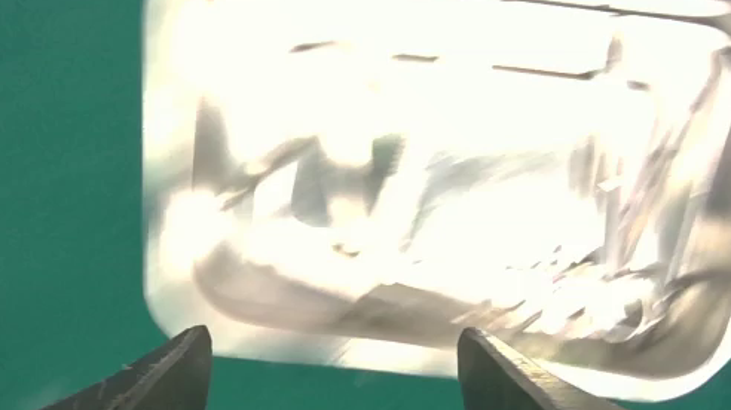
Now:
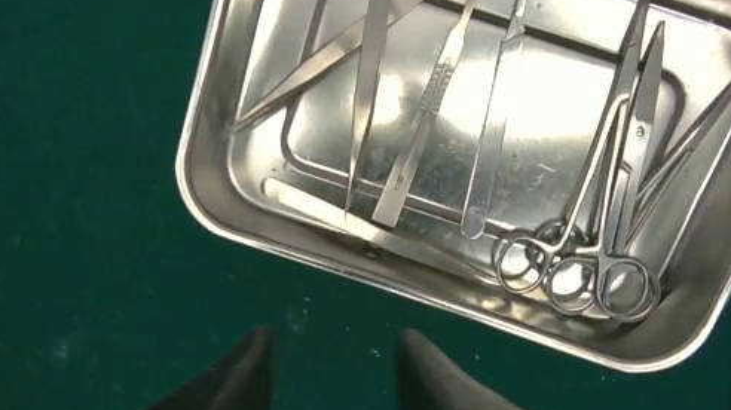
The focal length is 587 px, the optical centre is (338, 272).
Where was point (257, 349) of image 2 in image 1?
on the gripper
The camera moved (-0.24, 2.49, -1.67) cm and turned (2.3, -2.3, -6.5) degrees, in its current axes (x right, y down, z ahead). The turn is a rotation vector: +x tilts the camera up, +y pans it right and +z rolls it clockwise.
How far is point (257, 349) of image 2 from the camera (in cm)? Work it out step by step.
Same point in image 1: it moves with the camera, so can't triangulate
Depth ≈ 12.9 cm
